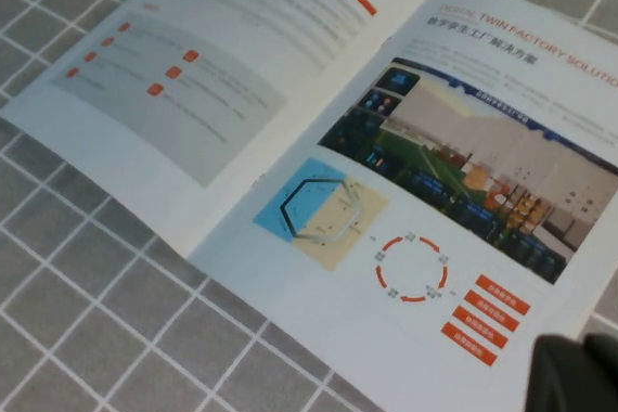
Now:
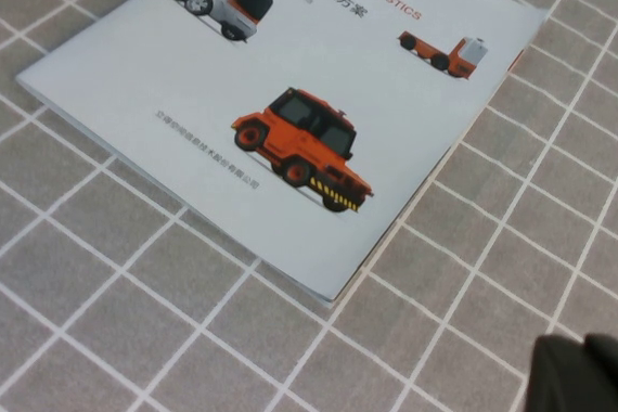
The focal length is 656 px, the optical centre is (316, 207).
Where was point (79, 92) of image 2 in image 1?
[235, 265]
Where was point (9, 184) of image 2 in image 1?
[185, 367]
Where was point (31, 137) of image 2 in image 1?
[200, 316]
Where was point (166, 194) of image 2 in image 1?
[315, 362]
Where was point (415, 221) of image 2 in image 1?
hidden
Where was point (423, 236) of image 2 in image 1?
hidden
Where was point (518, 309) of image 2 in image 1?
out of view
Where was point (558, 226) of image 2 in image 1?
out of view
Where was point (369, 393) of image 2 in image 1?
out of view
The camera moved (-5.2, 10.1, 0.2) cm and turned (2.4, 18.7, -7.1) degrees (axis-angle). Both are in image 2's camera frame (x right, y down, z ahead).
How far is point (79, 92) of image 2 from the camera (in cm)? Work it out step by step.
Match in image 1: (235, 265)
Lens distortion: small
Corrected for the turn = (235, 265) rotated by (-2.4, -18.7, 7.1) degrees = (-10, 275)
Disparity in y = 275 − 92 = 183 px
Pixels from centre = 275 − 207 = 68 px
Depth = (focal length × move down − pixels from centre × move ahead) / disparity = (656 × 10.1 − 68 × 0.2) / 183 = (6625.6 − 13.6) / 183 = 6612 / 183 = 36.1 cm
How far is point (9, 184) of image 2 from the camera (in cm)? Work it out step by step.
Match in image 1: (185, 367)
Lens distortion: small
Corrected for the turn = (185, 367) rotated by (-2.4, -18.7, 7.1) degrees = (-90, 386)
Disparity in y = 386 − 184 = 202 px
Pixels from centre = 386 − 207 = 179 px
Depth = (focal length × move down − pixels from centre × move ahead) / disparity = (656 × 10.1 − 179 × 0.2) / 202 = (6625.6 − 35.8) / 202 = 6589.8 / 202 = 32.6 cm
